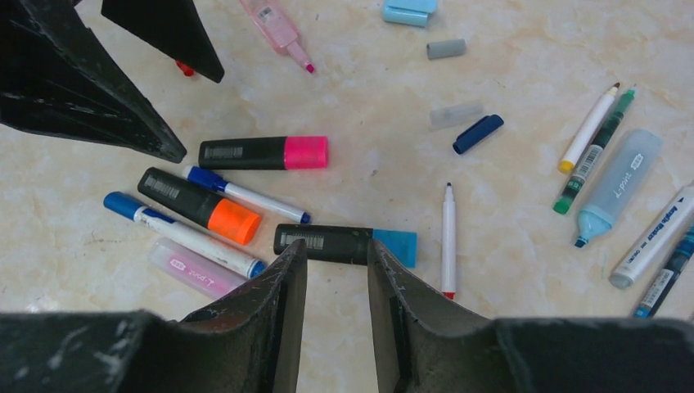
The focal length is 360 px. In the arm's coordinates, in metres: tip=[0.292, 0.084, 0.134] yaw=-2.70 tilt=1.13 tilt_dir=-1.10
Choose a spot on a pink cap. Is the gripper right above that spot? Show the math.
Pink cap: at (304, 147)
Where the gripper would land: (350, 268)
Offset right in the image ≈ -0.036 m
Offset up in the image ≈ 0.091 m
Image right, in the arm's axes = (cos(yaw), sin(yaw)) = (cos(-2.70), sin(-2.70)) = (-0.904, -0.427)
Image up, in the arm's axes = (-sin(yaw), cos(yaw)) = (0.427, -0.904)
Move = offset right × image right + offset up × image up = -0.036 × (-0.904, -0.427) + 0.091 × (0.427, -0.904) = (0.071, -0.067) m
New position = tip + move = (0.292, 0.084) + (0.071, -0.067) = (0.363, 0.017) m
Distance to move = √(0.071² + (-0.067)²) = 0.098 m
Lined up (within 0.02 m)? 0.098 ≥ 0.02, so no
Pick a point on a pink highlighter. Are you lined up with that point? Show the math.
Pink highlighter: at (278, 29)
Where the gripper would land: (350, 268)
Offset right in the image ≈ -0.063 m
Offset up in the image ≈ 0.202 m
Image right, in the arm's axes = (cos(yaw), sin(yaw)) = (cos(-2.70), sin(-2.70)) = (-0.904, -0.427)
Image up, in the arm's axes = (-sin(yaw), cos(yaw)) = (0.427, -0.904)
Move = offset right × image right + offset up × image up = -0.063 × (-0.904, -0.427) + 0.202 × (0.427, -0.904) = (0.143, -0.156) m
New position = tip + move = (0.292, 0.084) + (0.143, -0.156) = (0.435, -0.072) m
Distance to move = √(0.143² + (-0.156)²) = 0.212 m
Lined up (within 0.02 m)? 0.212 ≥ 0.02, so no
